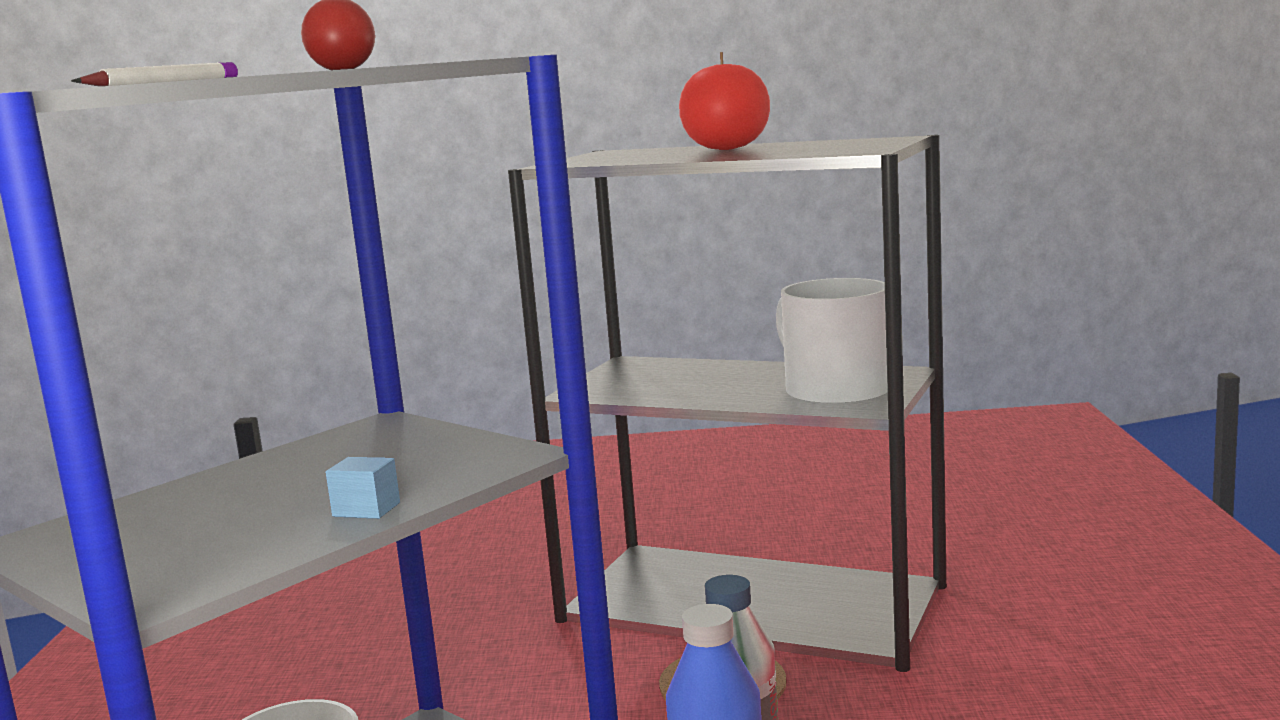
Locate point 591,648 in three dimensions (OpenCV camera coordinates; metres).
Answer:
(-0.032, 0.191, 0.786)

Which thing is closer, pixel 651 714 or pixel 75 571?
pixel 75 571

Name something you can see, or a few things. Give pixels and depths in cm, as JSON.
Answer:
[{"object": "pen", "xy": [159, 74], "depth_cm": 63.4}, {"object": "block", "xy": [363, 487], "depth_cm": 66.8}]

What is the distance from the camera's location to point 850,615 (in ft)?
3.426

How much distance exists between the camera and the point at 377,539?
650mm

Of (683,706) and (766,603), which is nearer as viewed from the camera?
(683,706)

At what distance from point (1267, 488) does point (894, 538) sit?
3.106 m

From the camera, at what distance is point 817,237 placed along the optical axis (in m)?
3.739

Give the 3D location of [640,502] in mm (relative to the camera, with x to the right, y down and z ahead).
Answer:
(1, 165, 1375)

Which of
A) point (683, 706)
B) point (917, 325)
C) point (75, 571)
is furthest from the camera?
point (917, 325)

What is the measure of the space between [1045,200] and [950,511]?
9.565 ft

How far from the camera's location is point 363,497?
67.0 centimetres

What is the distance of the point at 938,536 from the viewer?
108.7 centimetres

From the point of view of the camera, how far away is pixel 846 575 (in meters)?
1.123

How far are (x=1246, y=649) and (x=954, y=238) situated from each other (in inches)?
119.23

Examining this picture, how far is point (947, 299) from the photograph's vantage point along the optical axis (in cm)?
390.9

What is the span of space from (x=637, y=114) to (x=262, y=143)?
106.4cm

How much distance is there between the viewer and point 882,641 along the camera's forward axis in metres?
0.995
